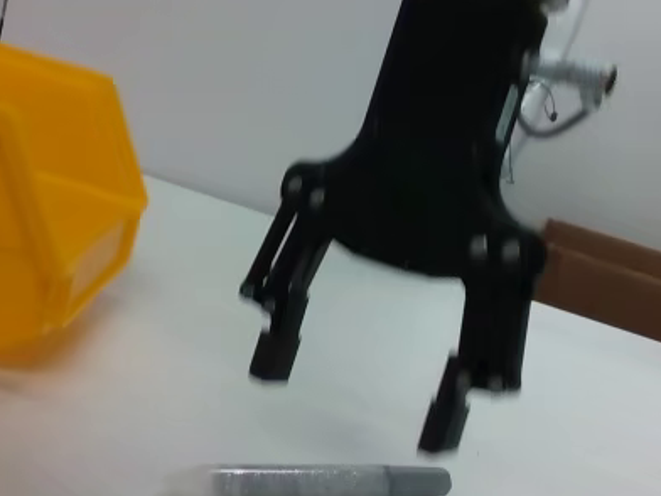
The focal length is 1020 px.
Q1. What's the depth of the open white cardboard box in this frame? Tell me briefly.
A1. I can't see the open white cardboard box here.

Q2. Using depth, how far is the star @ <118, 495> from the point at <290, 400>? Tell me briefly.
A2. There isn't a star in this view.

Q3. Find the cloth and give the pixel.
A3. No cloth in view, so I can't say.

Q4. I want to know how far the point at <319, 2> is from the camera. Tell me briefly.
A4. Its depth is about 79.1 centimeters.

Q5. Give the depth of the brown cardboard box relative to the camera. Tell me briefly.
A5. It's roughly 241.3 centimeters from the lens.

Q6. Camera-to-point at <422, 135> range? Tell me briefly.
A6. Maybe 32.2 centimeters.

